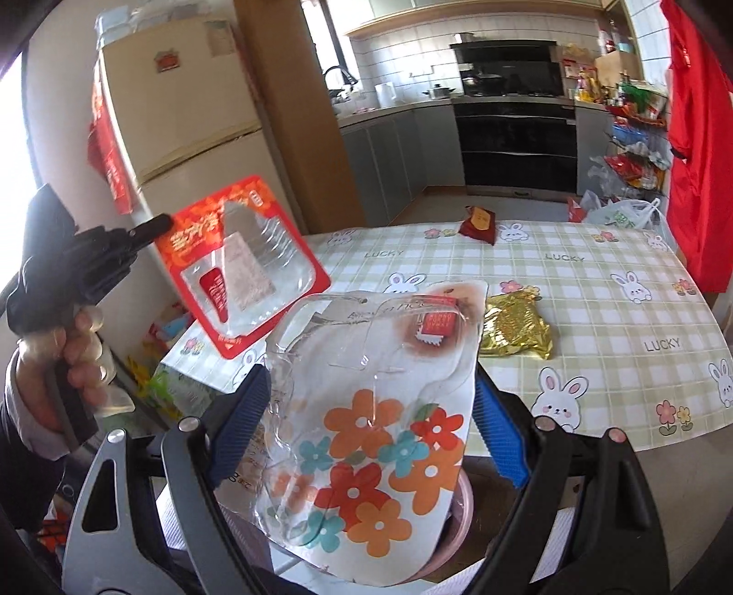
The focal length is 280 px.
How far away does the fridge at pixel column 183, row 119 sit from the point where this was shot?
570 mm.
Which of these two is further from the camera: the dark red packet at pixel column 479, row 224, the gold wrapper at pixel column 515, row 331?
The dark red packet.
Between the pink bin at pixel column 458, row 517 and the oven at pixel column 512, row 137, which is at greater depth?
The oven.
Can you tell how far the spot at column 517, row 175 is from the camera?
1767 mm.
